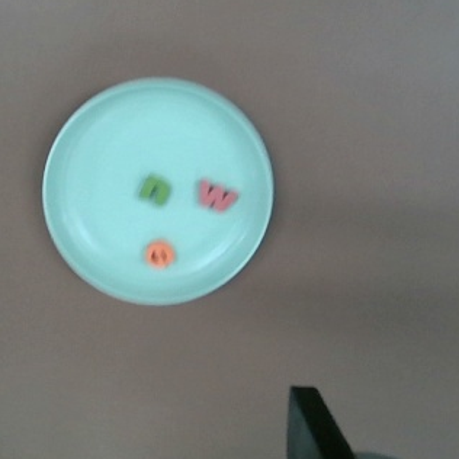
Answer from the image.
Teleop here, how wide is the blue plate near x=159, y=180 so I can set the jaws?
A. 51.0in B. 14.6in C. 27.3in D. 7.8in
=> D
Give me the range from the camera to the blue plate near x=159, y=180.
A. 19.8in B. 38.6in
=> A
